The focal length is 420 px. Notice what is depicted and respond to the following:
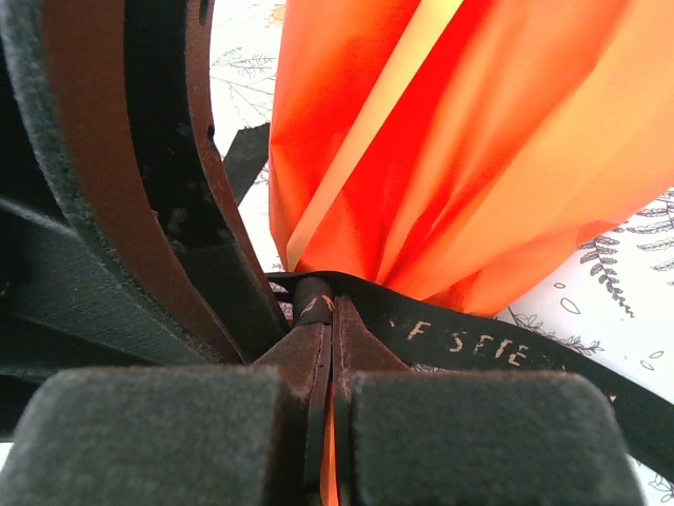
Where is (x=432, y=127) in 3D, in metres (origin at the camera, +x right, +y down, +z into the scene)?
(0.034, -0.046, 0.152)

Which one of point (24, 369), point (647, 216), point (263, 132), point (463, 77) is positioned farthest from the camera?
point (263, 132)

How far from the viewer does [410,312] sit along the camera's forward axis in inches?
5.70

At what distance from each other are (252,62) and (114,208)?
22.2 centimetres

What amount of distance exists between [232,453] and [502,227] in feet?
0.405

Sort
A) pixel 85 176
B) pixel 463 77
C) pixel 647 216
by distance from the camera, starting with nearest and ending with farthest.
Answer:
pixel 85 176 → pixel 463 77 → pixel 647 216

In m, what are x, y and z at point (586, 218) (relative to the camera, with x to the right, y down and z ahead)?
(0.083, -0.011, 0.138)

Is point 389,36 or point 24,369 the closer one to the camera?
point 24,369

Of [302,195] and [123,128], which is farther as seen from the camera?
[302,195]

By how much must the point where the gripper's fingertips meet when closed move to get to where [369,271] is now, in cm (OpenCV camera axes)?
(1.3, -1.1, 1.2)

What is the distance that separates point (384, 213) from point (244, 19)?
183 millimetres

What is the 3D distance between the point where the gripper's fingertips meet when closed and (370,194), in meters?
0.051

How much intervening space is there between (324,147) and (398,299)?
2.75 inches

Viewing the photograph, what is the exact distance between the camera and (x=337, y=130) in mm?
170

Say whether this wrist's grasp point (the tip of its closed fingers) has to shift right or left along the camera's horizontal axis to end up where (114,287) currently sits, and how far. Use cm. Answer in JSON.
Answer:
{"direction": "left", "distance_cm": 4.4}

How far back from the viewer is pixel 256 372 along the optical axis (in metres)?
0.035

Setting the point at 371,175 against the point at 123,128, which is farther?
the point at 371,175

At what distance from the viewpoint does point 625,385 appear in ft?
0.518

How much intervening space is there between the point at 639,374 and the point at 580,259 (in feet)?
0.161

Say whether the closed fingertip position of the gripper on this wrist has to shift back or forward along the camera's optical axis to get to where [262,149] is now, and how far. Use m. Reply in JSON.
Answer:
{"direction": "forward", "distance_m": 0.090}

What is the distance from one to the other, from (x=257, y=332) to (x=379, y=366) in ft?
0.159

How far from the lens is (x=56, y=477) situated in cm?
2.9

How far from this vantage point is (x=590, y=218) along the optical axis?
0.455ft

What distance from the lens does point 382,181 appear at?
172 mm

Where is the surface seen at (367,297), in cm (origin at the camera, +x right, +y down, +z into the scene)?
(1.0, 1.6, 14.4)

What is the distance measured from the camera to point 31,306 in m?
0.086

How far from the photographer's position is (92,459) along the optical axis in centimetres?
3.0
